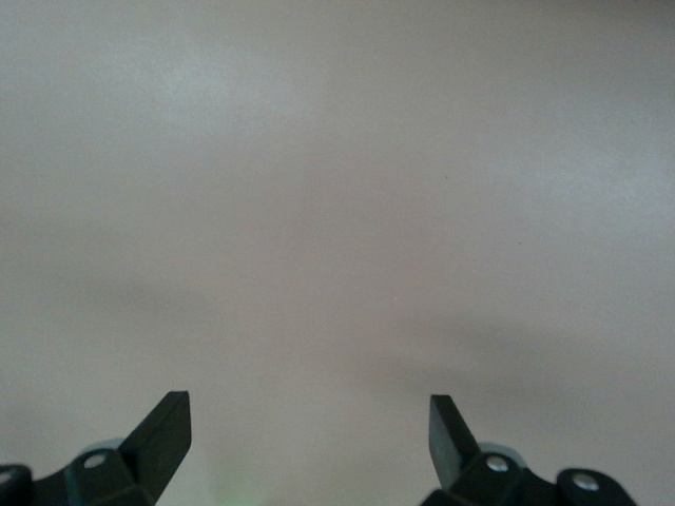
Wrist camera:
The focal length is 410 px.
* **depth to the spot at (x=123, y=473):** 4.2 inches
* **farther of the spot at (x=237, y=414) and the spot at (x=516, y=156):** The spot at (x=237, y=414)
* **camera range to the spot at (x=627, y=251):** 20.3 inches
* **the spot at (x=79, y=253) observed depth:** 22.0 inches
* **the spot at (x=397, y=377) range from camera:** 22.2 inches
